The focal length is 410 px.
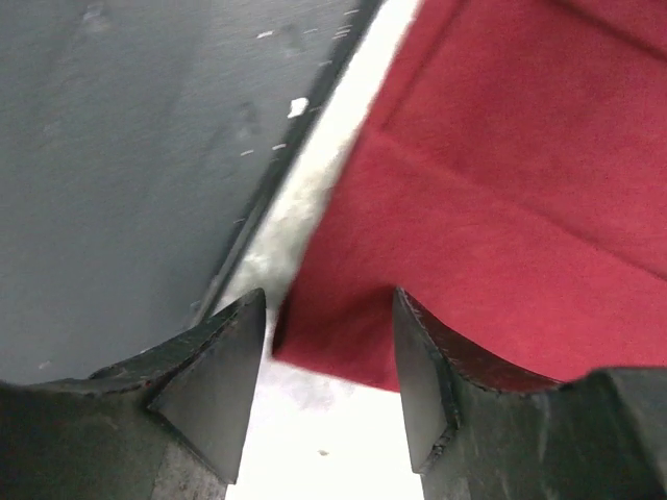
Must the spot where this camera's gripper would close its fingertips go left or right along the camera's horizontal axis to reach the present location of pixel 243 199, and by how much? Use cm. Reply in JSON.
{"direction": "left", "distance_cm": 2.7}

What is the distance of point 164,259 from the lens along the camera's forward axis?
0.459 feet

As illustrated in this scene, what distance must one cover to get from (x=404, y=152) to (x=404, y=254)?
0.04m

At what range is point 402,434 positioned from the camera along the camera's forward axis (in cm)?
18.4

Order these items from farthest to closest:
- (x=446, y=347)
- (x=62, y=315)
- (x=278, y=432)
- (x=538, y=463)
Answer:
(x=278, y=432)
(x=62, y=315)
(x=446, y=347)
(x=538, y=463)

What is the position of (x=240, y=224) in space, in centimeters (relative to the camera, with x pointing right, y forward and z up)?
(-3.5, 14.0, 0.8)

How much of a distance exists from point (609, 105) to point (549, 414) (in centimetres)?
13.5

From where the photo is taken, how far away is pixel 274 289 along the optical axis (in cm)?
15.1

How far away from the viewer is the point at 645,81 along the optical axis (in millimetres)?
136

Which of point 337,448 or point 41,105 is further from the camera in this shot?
point 337,448

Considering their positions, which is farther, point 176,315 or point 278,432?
point 278,432

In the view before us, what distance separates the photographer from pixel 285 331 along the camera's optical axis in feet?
0.50

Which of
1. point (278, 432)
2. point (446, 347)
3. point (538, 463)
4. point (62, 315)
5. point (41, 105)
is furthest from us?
point (278, 432)

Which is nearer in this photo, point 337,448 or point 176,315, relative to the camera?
point 176,315

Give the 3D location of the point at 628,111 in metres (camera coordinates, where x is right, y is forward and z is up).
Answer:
(0.098, 0.139, 0.047)

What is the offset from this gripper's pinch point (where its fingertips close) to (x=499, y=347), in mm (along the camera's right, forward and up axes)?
(70, 19, -23)

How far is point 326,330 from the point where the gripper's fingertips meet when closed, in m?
0.01

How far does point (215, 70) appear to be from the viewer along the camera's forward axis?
12.0 cm

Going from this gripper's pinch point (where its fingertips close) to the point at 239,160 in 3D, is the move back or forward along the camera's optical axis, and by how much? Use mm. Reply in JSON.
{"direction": "back", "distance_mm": 18}

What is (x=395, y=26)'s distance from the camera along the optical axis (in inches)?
4.86

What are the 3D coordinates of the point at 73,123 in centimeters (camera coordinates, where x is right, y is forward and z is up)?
(-7.9, 12.0, 3.7)

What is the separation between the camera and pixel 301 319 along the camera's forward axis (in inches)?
5.98

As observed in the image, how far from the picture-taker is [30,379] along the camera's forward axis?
0.495ft

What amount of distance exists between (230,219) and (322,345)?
2.29 inches

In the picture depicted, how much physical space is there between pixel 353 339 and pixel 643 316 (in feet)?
0.41

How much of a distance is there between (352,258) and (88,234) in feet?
0.29

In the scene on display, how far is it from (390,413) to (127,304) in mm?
115
